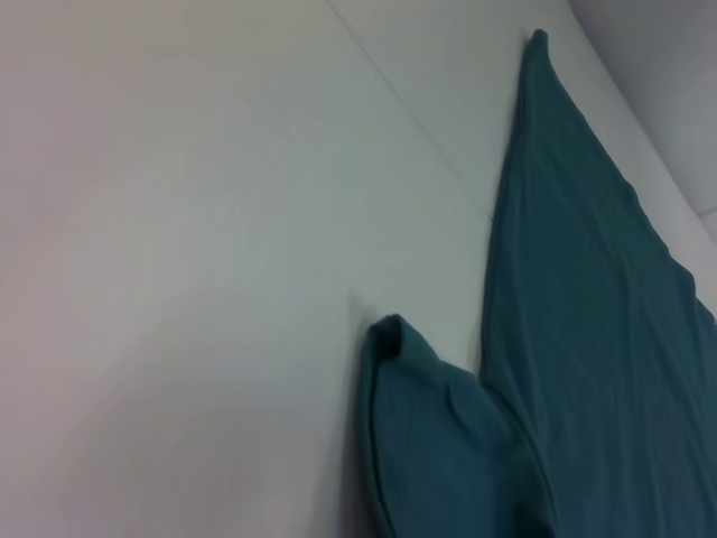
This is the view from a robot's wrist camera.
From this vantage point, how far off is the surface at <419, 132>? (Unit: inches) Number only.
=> 14
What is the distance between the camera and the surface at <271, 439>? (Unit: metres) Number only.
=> 0.19
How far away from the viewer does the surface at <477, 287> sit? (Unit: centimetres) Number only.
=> 33
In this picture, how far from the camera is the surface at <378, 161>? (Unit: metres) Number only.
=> 0.30
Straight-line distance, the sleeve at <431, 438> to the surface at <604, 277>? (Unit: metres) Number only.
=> 0.30
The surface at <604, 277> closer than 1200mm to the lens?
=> Yes.
